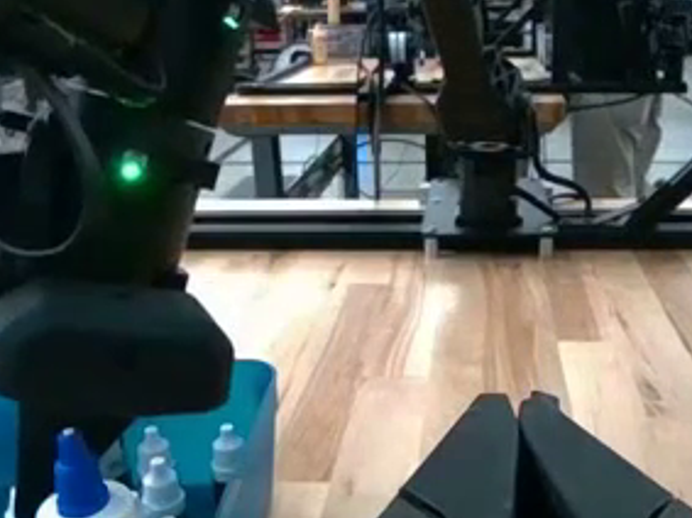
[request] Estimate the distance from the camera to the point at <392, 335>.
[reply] ~24.1 inches
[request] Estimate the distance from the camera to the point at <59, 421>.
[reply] ~10.1 inches
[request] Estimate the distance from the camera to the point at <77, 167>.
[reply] ~10.1 inches
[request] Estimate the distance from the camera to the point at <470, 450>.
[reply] ~3.3 inches
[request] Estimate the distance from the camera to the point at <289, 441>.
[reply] ~18.6 inches
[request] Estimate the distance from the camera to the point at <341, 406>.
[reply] ~20.0 inches
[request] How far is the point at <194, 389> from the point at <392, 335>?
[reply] ~14.8 inches
